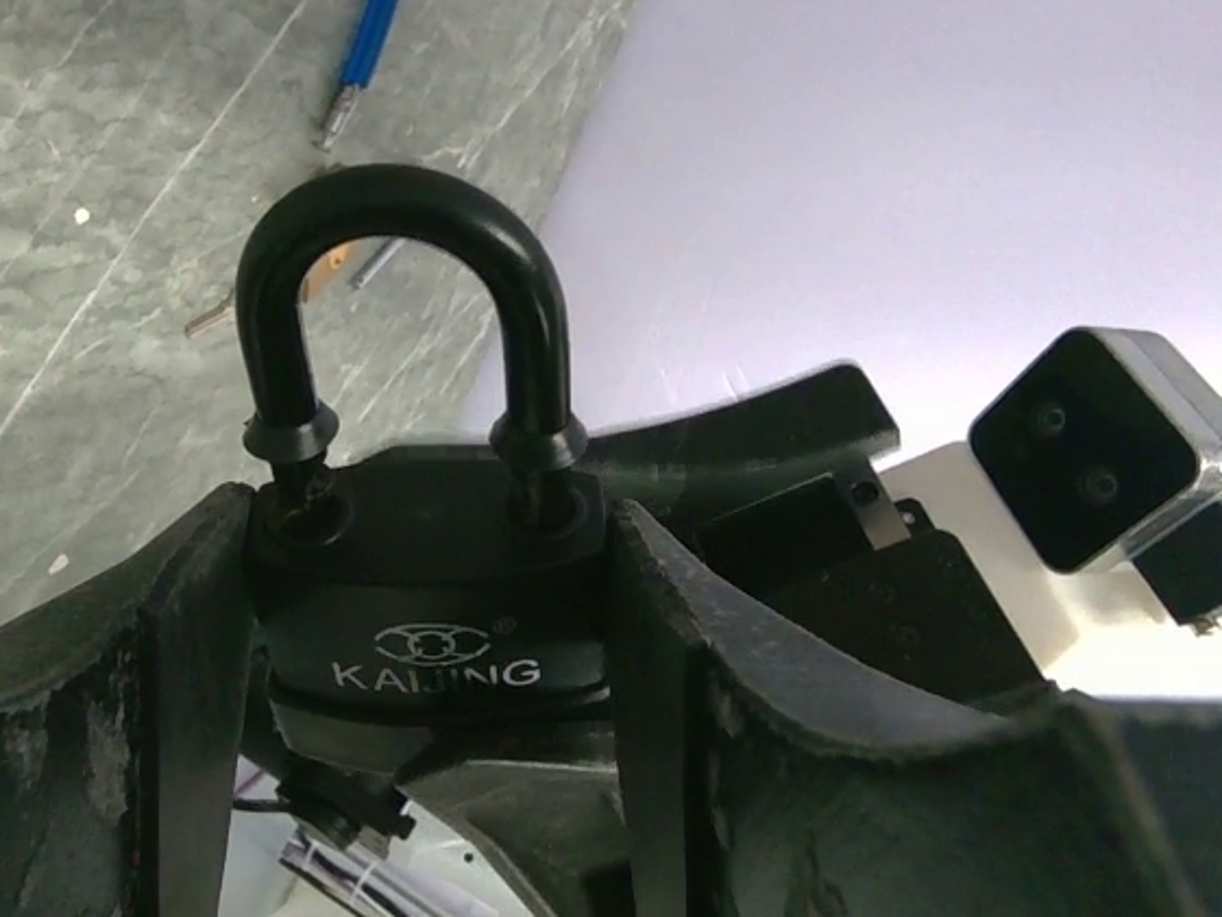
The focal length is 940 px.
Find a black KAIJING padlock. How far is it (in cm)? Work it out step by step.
Position in the image: (421, 552)
Endpoints: (273, 472), (573, 460)
Apparent span = sqrt((573 - 273)^2 + (472 - 460)^2) = 300 px
Real span ≈ 4.0 cm
Depth = focal length * real span / apparent span = 940 * 4.0 / 300 = 12.5 cm
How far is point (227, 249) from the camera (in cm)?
42.1
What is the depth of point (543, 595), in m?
0.12
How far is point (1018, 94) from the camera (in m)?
0.72
